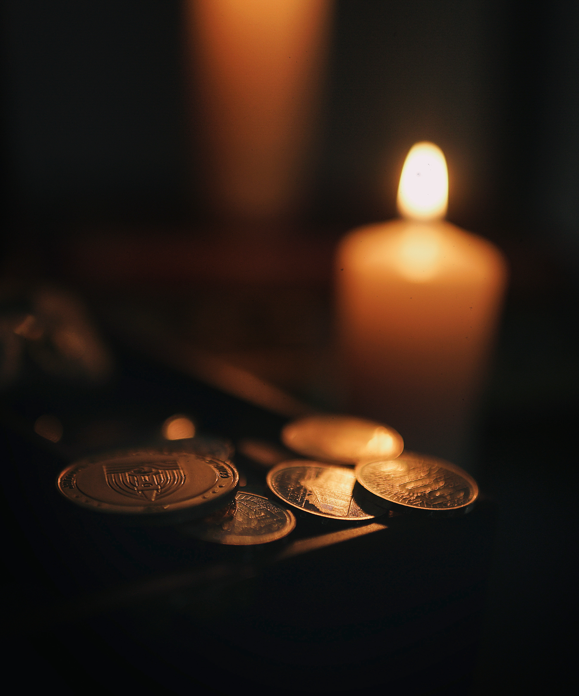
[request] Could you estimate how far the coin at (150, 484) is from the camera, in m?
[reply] The depth is 0.160 m.
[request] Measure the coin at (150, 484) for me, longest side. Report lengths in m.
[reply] close to 0.035 m
